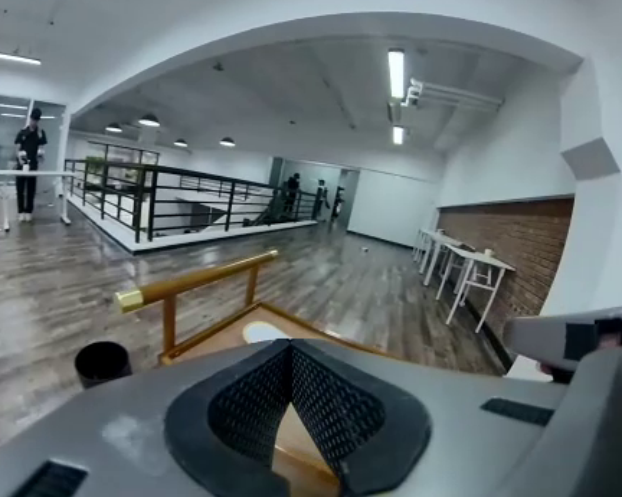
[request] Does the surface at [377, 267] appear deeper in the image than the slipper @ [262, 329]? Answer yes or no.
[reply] yes
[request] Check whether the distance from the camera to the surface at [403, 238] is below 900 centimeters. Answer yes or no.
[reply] yes
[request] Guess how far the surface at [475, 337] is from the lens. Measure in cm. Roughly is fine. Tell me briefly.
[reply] The camera sees the surface at [475, 337] at a depth of 189 centimeters.
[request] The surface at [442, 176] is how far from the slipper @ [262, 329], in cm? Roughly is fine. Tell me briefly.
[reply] Measured point to point, the slipper @ [262, 329] and the surface at [442, 176] are 659 centimeters apart.
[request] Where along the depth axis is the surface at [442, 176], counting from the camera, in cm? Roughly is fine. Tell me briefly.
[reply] The distance from the camera to the surface at [442, 176] is 543 centimeters.
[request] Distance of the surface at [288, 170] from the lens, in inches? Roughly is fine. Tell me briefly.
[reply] The surface at [288, 170] is at a depth of 238 inches.
